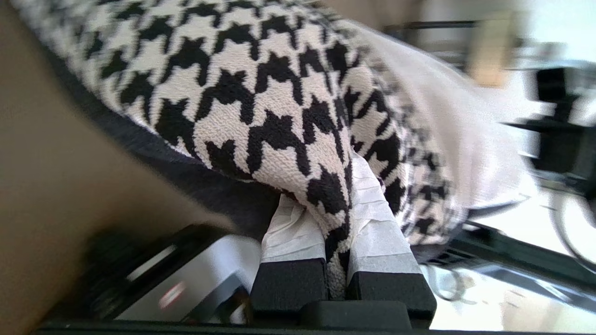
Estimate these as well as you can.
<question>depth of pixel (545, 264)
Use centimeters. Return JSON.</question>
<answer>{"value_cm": 45.2}</answer>
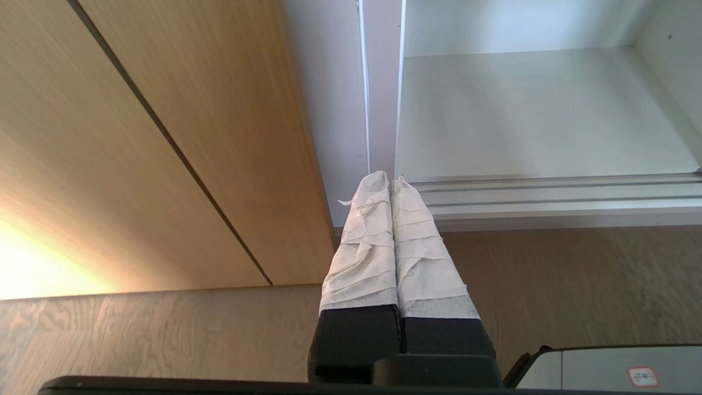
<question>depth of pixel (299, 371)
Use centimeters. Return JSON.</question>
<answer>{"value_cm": 68.5}</answer>
